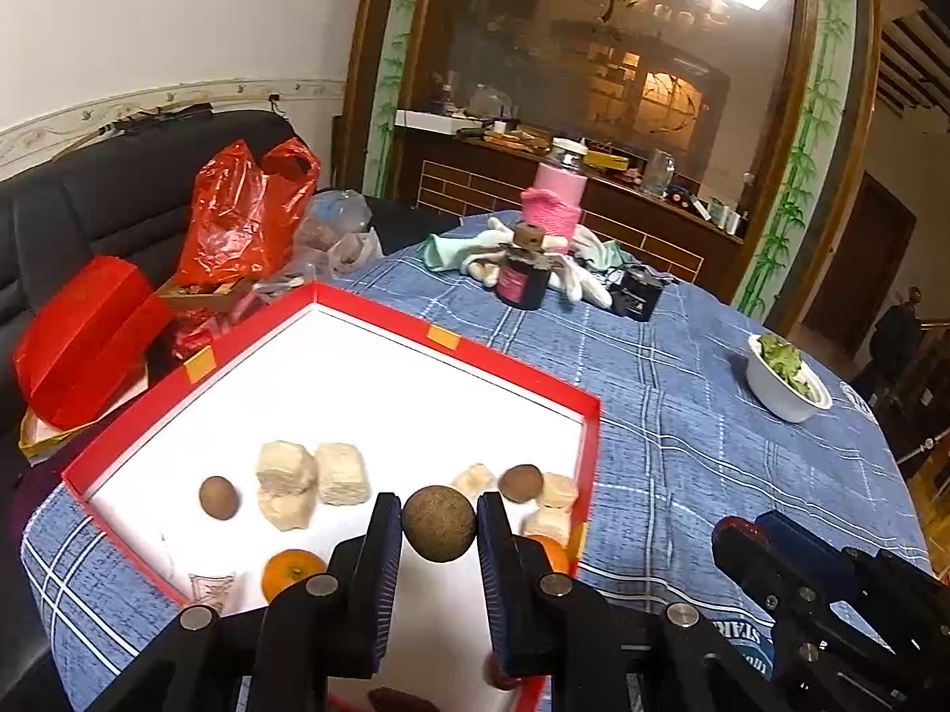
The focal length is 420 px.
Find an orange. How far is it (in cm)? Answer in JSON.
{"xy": [292, 565], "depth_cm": 16.6}
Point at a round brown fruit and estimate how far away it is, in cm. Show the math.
Pixel: (437, 515)
Edges: (439, 485), (439, 562)
Apparent size = 562 − 485 = 77 px
Physical size ≈ 2.2 cm
Depth = focal length × physical size ÷ apparent size = 420 × 2.2 ÷ 77 = 12.0 cm
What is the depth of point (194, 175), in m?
0.92
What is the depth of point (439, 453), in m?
0.27
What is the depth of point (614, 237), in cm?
113.6
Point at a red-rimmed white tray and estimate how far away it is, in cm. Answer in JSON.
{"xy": [326, 364], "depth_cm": 31.0}
